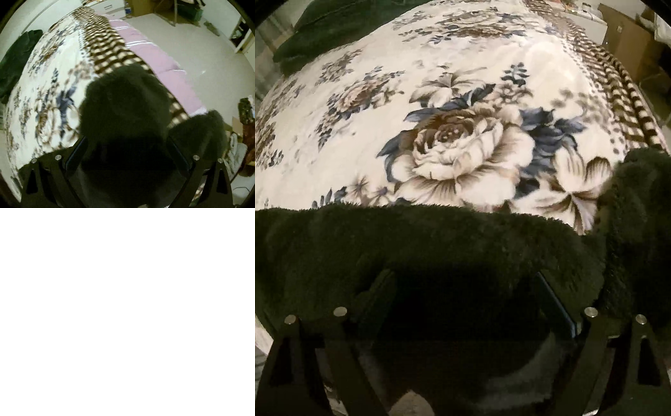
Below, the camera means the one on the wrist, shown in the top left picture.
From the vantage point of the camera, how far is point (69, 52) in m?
0.089
